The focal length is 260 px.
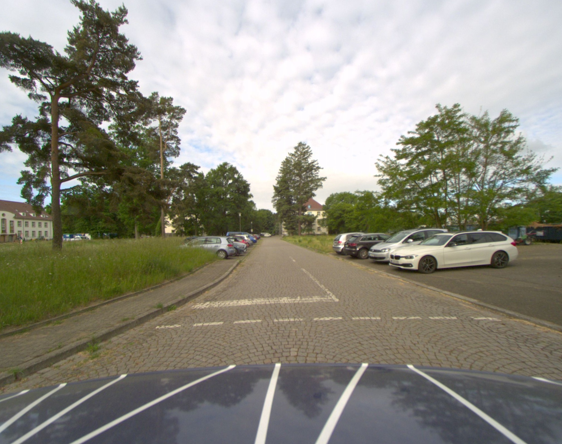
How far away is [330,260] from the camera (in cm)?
1577

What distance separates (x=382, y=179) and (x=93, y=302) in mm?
17940

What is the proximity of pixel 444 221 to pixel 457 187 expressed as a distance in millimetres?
3308

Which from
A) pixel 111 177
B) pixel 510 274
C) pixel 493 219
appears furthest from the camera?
pixel 493 219

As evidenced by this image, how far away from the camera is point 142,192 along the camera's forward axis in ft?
48.6

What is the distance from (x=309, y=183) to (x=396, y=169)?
57.1 m

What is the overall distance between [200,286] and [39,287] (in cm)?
383

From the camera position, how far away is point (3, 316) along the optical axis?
4210 mm

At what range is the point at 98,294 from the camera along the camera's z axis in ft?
19.3

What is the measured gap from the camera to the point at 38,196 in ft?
172

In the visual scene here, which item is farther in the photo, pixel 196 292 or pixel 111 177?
pixel 111 177

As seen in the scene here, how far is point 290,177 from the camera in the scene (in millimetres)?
79469

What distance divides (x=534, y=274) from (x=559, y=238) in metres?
22.6

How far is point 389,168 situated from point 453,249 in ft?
39.8

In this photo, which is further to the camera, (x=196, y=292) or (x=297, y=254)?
(x=297, y=254)

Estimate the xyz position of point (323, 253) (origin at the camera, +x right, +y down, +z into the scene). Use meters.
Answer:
(3.38, 2.59, 20.76)

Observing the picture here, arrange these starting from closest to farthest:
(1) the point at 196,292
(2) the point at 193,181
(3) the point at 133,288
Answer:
(3) the point at 133,288, (1) the point at 196,292, (2) the point at 193,181

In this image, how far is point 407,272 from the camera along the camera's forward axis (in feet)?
30.5

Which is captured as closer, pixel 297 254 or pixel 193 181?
pixel 297 254

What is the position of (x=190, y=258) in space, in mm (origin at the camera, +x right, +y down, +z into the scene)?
(-4021, 1622, 11226)

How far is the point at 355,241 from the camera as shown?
14.7 m

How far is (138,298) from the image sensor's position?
6.45 metres

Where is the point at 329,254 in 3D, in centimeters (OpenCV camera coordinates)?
(361, 249, 1954)
